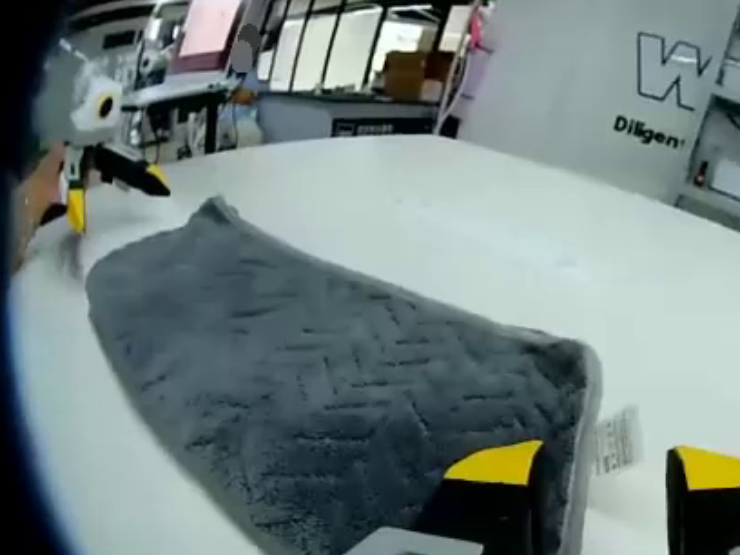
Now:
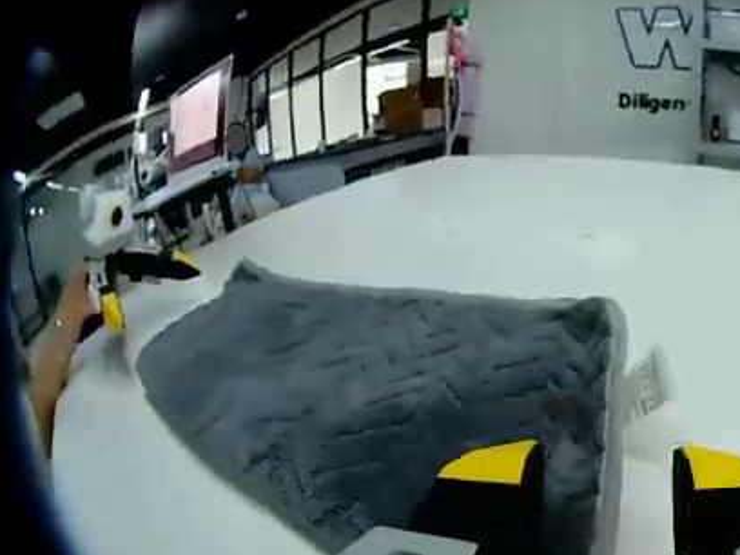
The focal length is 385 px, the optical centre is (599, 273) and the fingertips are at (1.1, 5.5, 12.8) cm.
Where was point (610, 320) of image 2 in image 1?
[586, 369]
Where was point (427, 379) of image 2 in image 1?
[391, 393]
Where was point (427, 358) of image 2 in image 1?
[395, 367]
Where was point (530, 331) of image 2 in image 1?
[503, 361]
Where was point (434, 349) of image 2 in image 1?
[403, 358]
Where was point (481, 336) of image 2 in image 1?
[453, 355]
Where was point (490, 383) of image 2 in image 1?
[458, 412]
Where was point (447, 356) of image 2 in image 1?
[416, 370]
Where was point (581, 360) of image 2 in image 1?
[551, 404]
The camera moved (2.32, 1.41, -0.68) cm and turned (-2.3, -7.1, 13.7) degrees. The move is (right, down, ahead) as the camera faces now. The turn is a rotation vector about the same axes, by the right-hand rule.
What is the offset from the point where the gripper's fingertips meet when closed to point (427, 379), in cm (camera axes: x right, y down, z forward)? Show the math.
Match in image 1: (391, 393)
Lens distortion: large, but it mostly cancels out here
Without the rotation = (391, 393) rotated by (2.3, 7.1, -13.7) degrees = (480, 408)
Shift in x = 480 − 427 = 53 px
Pixels from centre = 480 − 599 = -119 px
Depth = (focal length × move right − pixels from centre × move ahead) / shift = (385 × 2.32 − (-119) × (-0.68)) / 53 = (893.2 − 80.92) / 53 = 812.28 / 53 = 15.3 cm
Right of the camera ≈ -7.6 cm
Down from the camera ≈ 4.7 cm
Offset = (right, down, depth) − fingertips = (-7.6, 4.7, 15.3) − (1.1, 5.5, 12.8) = (-8.7, -0.8, 2.5) cm
Would closing now pinch that exact spot? no
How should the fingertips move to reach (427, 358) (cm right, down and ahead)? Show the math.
Match in image 1: (395, 367)
Lens distortion: large, but it mostly cancels out here
Without the rotation = (395, 367) rotated by (2.3, 7.1, -13.7) degrees = (478, 384)
Shift in x = 478 − 427 = 51 px
Pixels from centre = 478 − 599 = -121 px
Depth = (focal length × move right − pixels from centre × move ahead) / shift = (385 × 2.32 − (-121) × (-0.68)) / 51 = (893.2 − 82.28) / 51 = 810.92 / 51 = 15.9 cm
Right of the camera ≈ -7.8 cm
Down from the camera ≈ 3.8 cm
Offset = (right, down, depth) − fingertips = (-7.8, 3.8, 15.9) − (1.1, 5.5, 12.8) = (-8.9, -1.7, 3.1) cm
Would closing now pinch that exact spot? no
